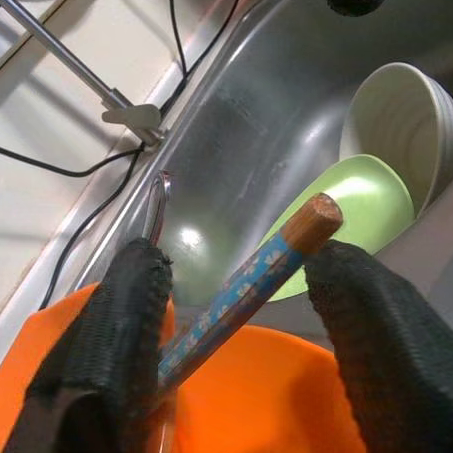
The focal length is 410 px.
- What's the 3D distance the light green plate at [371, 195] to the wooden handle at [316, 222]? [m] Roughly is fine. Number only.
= 0.35
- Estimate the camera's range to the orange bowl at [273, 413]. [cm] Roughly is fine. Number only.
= 14
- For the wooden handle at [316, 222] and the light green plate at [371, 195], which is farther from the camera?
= light green plate
